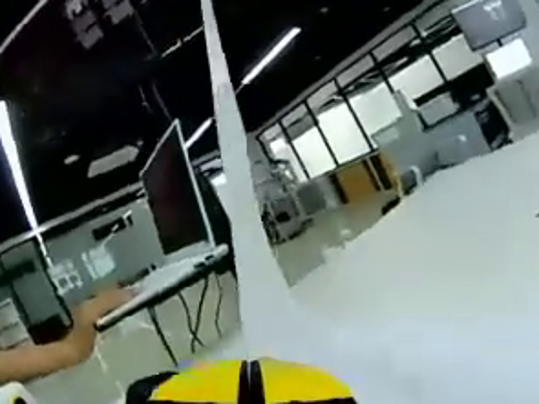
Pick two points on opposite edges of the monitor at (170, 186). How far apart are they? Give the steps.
Actual size ≈ 23.0 cm
Edge pixels: (157, 143), (189, 247)
Size in pixels = √((189 - 157)² + (247 - 143)²) = 109 px
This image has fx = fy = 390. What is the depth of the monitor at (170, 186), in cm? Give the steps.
Depth = focal length × actual size / size in pixels = 390 × 23.0 / 109 = 82.3 cm
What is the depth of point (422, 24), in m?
4.60
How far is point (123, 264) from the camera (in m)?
5.63
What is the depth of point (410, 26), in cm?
469.1
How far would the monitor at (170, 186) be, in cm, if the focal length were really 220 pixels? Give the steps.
Depth = focal length × actual size / size in pixels = 220 × 23.0 / 109 = 46.4 cm
